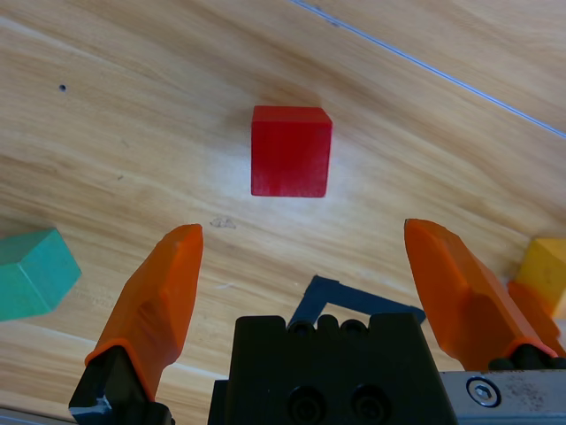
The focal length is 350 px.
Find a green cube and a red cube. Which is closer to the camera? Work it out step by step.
Green cube: pixel (32, 270), depth ≈ 20.9 cm
Red cube: pixel (291, 150), depth ≈ 17.2 cm
Compare the depths: 17.2 < 20.9
Closer to the camera: red cube
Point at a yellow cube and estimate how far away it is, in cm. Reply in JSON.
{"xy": [546, 272], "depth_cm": 23.4}
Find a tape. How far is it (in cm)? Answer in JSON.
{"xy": [324, 297], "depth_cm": 26.8}
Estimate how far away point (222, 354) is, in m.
0.294
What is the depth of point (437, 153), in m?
0.218
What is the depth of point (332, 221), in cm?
23.8
